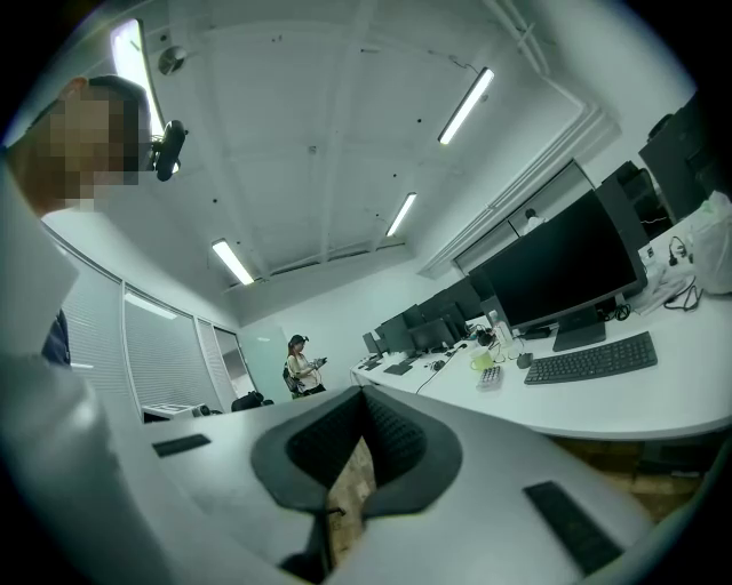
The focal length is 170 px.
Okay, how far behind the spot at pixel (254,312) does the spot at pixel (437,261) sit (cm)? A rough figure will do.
80
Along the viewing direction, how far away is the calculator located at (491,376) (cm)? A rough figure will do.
56
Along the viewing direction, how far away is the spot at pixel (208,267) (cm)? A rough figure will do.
248
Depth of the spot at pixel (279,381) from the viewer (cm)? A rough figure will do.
293
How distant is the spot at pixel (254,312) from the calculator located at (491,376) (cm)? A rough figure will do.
397
